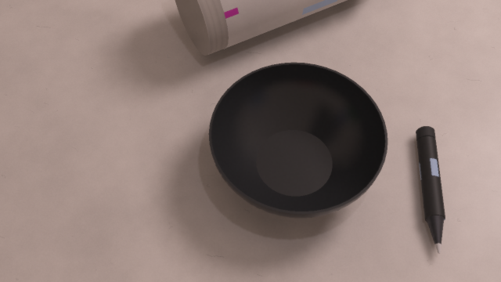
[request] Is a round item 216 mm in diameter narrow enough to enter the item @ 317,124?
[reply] Nope
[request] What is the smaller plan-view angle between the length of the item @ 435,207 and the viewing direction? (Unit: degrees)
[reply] 2
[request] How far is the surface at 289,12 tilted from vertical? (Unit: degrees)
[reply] 1
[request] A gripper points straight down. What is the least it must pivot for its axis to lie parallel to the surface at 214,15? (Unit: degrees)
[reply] 36
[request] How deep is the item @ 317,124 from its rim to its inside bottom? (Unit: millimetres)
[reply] 38
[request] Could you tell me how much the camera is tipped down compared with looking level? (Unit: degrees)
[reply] 58
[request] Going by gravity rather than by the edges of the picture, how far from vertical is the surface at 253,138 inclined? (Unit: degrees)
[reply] 55
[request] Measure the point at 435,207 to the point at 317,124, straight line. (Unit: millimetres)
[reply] 98
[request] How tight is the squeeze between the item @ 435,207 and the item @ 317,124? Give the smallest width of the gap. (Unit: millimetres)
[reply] 36
